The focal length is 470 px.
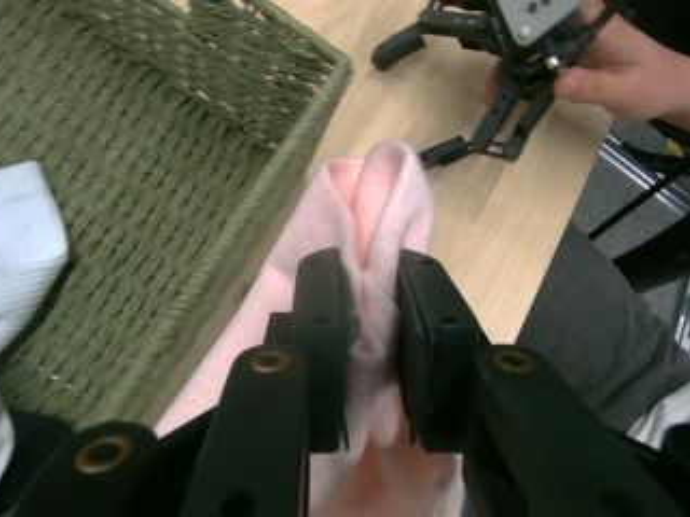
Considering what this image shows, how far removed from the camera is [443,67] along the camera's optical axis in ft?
1.270

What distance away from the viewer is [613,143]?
1.432 m

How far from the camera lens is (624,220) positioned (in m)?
1.370

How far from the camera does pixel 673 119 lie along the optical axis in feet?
1.170

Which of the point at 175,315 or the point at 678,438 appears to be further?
the point at 175,315

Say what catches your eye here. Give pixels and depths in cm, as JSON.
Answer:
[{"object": "pink sock", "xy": [382, 205], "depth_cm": 11.7}]

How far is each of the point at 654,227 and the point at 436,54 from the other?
1306mm

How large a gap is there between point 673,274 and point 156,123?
59.5 centimetres

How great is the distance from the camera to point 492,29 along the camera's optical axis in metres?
0.313

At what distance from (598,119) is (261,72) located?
33.1 cm

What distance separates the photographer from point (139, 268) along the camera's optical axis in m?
0.270

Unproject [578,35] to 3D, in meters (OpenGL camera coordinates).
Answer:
(0.135, 0.129, -0.275)

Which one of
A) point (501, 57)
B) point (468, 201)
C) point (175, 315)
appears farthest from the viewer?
point (468, 201)

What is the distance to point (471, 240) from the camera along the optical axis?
35.8 cm

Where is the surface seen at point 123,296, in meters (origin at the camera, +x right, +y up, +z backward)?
(-0.128, -0.022, -0.263)

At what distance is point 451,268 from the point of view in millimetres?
347

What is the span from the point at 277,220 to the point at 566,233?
0.331 m

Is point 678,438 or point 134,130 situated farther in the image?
point 134,130
